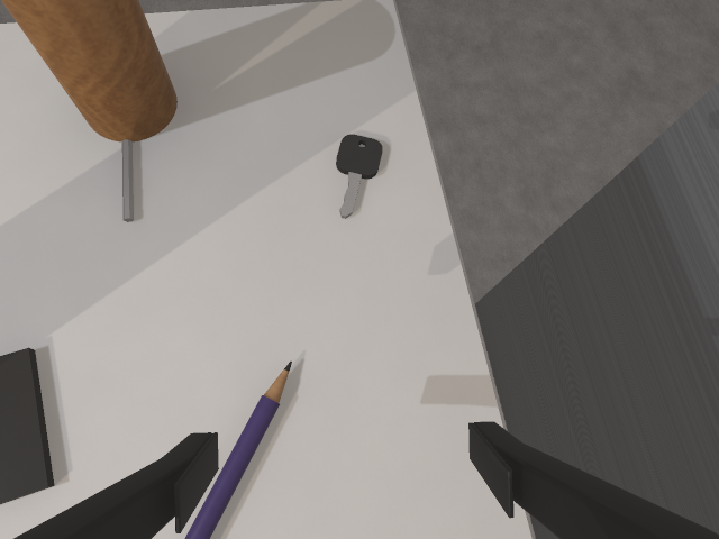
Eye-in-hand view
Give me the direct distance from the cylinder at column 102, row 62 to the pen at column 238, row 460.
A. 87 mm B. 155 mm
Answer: B.
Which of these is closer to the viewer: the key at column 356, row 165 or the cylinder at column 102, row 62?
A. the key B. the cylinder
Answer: B.
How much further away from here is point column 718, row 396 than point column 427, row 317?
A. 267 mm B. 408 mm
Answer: A.
